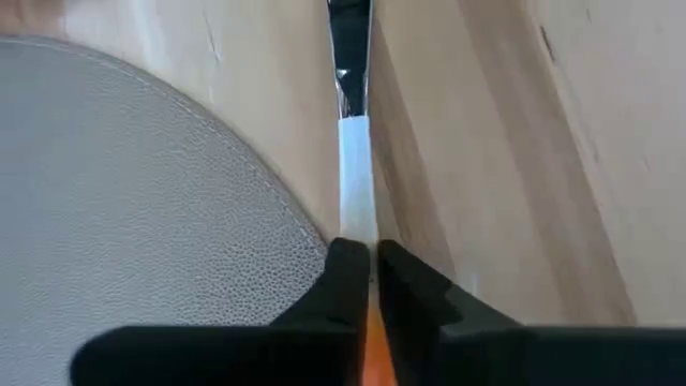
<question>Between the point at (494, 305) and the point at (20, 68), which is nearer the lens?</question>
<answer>point at (494, 305)</answer>
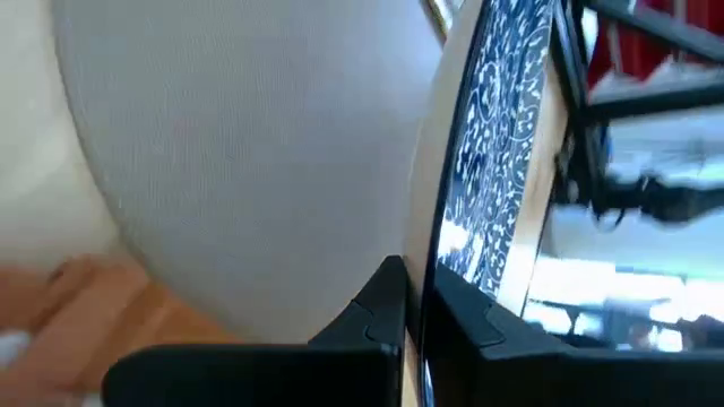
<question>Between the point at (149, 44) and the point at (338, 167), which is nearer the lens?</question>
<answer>point at (149, 44)</answer>
